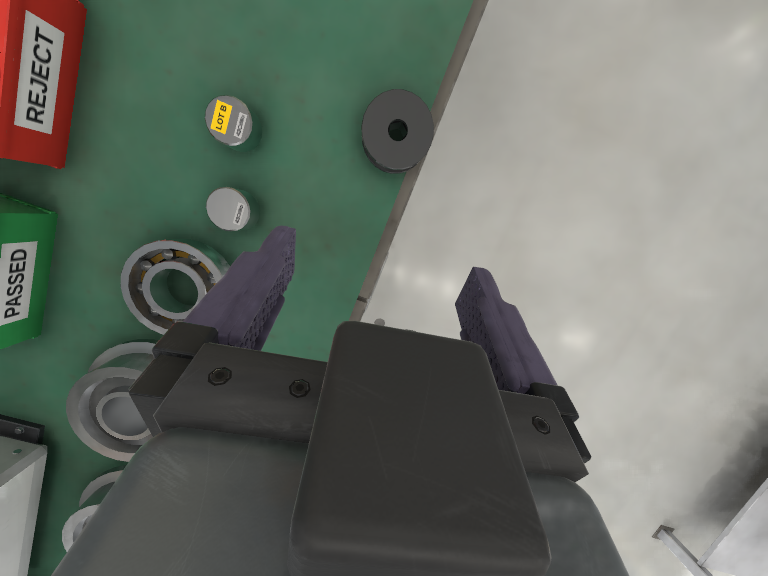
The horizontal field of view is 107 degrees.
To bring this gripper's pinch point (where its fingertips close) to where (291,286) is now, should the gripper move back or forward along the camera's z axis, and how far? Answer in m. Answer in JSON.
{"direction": "forward", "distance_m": 0.184}

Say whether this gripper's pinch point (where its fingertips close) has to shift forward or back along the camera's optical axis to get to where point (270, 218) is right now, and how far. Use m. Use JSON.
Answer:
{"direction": "forward", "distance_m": 0.164}

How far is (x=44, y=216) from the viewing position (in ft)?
0.970

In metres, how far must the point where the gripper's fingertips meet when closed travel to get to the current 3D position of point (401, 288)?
1.078

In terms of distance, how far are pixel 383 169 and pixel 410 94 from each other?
0.073 metres

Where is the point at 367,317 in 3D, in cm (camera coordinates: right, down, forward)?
(-7.3, 13.0, 125.6)

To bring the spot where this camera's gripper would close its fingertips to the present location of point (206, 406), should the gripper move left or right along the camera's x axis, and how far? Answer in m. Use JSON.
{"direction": "left", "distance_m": 0.035}

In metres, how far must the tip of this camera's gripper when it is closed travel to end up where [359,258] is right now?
0.185

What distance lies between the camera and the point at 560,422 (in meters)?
0.074

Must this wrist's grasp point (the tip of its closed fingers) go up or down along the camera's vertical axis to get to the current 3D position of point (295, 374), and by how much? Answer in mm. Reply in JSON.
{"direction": "down", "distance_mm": 31}

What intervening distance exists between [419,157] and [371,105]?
0.066 meters

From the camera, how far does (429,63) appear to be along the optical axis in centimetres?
29.5

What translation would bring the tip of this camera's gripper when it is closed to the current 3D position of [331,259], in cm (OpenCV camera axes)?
(-6.1, -2.3, 18.0)

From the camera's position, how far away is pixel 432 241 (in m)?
1.192

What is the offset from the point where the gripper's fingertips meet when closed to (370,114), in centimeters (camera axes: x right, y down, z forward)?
(-1.2, -15.7, 11.6)

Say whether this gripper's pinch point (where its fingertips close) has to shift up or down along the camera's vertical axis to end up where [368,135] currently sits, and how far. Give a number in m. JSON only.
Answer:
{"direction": "up", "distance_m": 0.139}

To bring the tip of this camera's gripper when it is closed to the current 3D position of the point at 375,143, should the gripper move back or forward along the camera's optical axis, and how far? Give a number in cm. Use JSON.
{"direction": "forward", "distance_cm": 12.3}

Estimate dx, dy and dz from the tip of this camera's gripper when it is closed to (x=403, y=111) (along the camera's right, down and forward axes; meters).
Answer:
(0.020, -0.160, 0.117)

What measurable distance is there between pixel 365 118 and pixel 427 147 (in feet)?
0.218

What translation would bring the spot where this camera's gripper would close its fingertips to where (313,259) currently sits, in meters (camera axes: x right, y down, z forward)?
(-0.082, -0.023, 0.178)
